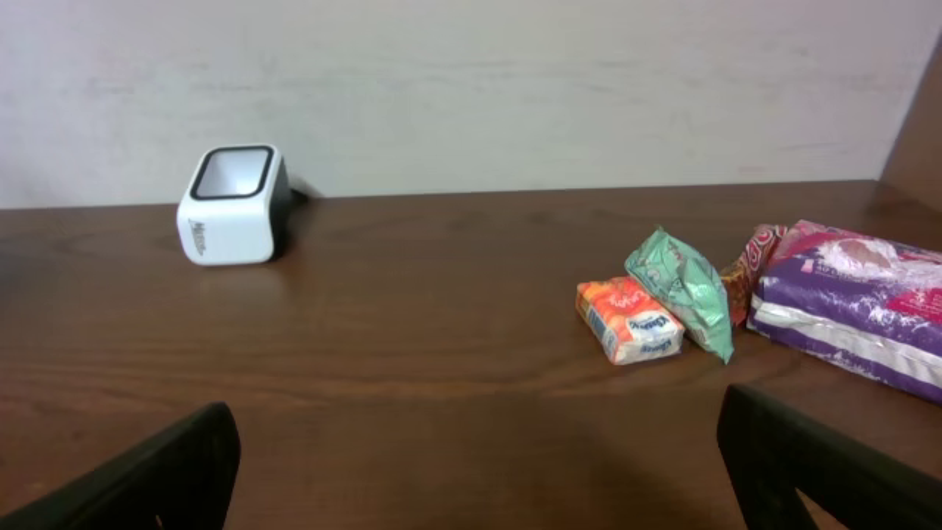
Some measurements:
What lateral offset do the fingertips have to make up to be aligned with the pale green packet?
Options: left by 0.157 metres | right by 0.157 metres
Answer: right by 0.157 metres
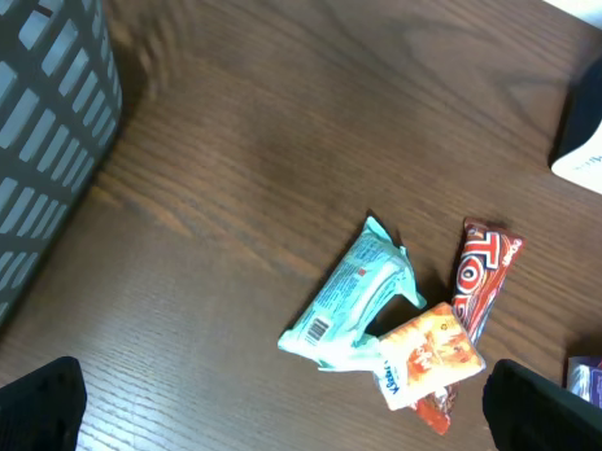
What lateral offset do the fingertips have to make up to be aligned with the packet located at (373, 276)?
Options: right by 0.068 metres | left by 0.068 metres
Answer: right by 0.068 metres
